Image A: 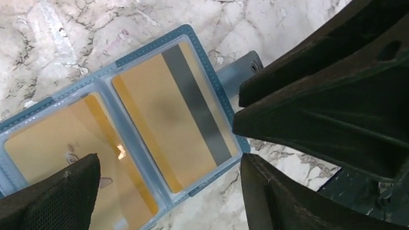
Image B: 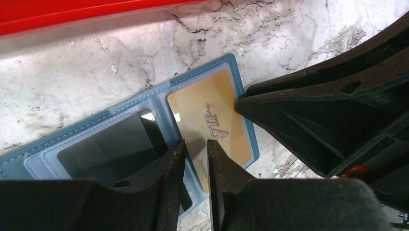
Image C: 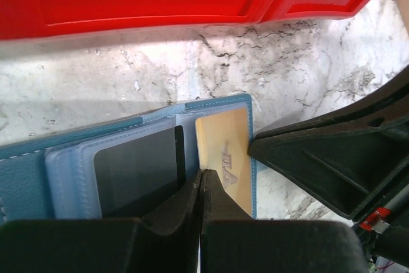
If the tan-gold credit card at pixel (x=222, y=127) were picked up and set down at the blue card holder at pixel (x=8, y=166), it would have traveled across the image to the left.
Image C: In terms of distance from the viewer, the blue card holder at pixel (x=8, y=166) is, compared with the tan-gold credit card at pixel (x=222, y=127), closer.
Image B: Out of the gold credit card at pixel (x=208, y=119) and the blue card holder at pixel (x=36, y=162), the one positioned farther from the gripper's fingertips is the blue card holder.
